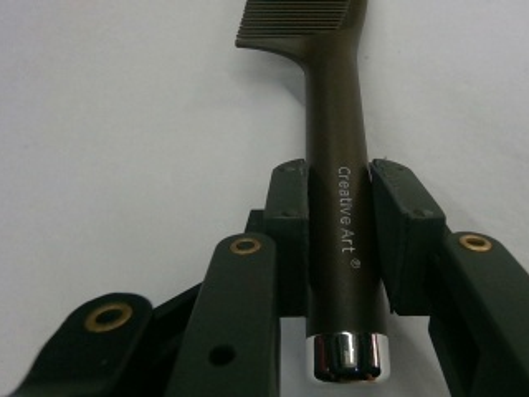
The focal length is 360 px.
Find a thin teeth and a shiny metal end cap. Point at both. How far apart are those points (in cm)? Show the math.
Thin teeth: at (276, 19), depth ≈ 13.3 cm
Shiny metal end cap: at (346, 354), depth ≈ 7.3 cm
Difference in the image plane ≈ 10.1 cm
Depth difference = 13.3 − 7.3 = 6.0 cm
Distance = √(difference in the image plane² + depth difference²) = √(10.1² + 6.0²) = 11.7 cm
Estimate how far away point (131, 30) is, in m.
0.17
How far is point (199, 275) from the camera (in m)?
0.11
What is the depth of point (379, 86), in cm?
13.9
